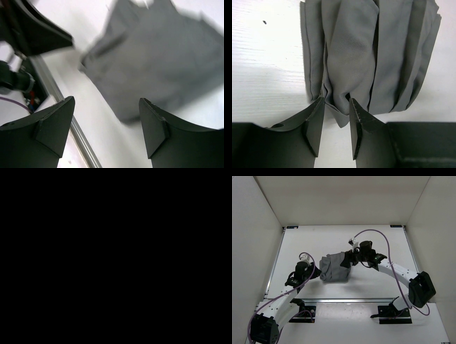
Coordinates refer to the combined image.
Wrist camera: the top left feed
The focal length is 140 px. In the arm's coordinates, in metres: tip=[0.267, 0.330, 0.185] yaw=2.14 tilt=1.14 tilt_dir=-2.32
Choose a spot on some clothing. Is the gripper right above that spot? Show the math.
Clothing: at (157, 63)
Where the gripper would land: (145, 106)
Offset right in the image: about 0.031 m
Offset up in the image: about 0.089 m
Image right, in the arm's axes = (cos(yaw), sin(yaw)) = (cos(2.14), sin(2.14)) = (-0.539, 0.842)
Image up, in the arm's axes = (-sin(yaw), cos(yaw)) = (-0.842, -0.539)
Move = offset right * image right + offset up * image up = 0.031 * (-0.539, 0.842) + 0.089 * (-0.842, -0.539) = (-0.092, -0.022) m
New position = tip + move = (0.267, 0.330) + (-0.092, -0.022) = (0.175, 0.308) m
Distance to move = sqrt((-0.092)^2 + (-0.022)^2) = 0.095 m
Lined up (within 0.02 m)? 0.095 >= 0.02, so no
